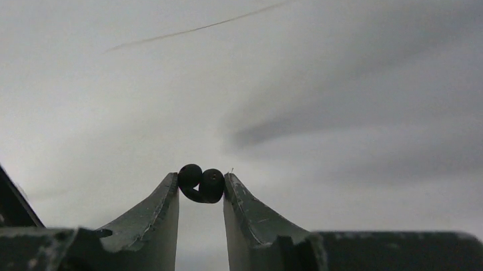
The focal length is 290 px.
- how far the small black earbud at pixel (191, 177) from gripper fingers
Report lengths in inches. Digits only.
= 0.4
